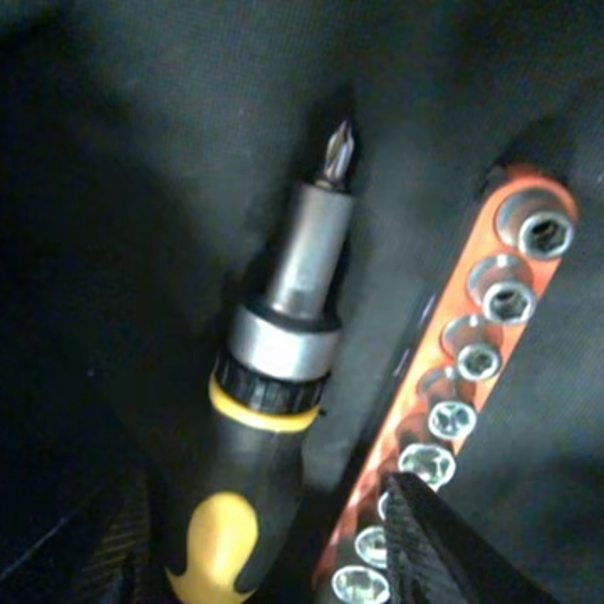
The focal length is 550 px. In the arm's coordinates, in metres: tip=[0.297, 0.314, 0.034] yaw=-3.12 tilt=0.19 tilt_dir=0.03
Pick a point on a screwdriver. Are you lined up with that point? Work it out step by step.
Screwdriver: pixel (270, 351)
Where the gripper would land: (280, 439)
Error right in the picture: about -0.003 m
Error up in the picture: about 0.018 m
Picture right, in the arm's axes = (cos(yaw), sin(yaw)) = (cos(-3.12), sin(-3.12)) = (-1.000, -0.022)
Picture up, in the arm's axes = (-sin(yaw), cos(yaw)) = (0.022, -1.000)
Move = error right * picture right + error up * picture up = -0.003 * (-1.000, -0.022) + 0.018 * (0.022, -1.000) = (0.003, -0.018) m
Goal = tip + move = (0.297, 0.314) + (0.003, -0.018) = (0.300, 0.296) m
Length of the move = sqrt(0.003^2 + (-0.018)^2) = 0.018 m
Lined up (within 0.02 m)? 0.018 < 0.02, so yes
